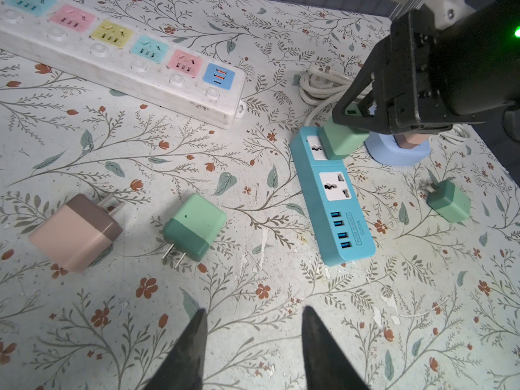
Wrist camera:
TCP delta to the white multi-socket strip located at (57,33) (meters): left 0.202, up 0.125, forward 0.215
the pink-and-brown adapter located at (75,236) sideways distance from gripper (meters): left 0.135
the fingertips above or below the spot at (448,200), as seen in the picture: below
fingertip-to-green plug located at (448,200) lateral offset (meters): right 0.275
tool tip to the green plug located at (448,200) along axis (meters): 0.206
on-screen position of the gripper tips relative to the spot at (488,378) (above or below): above
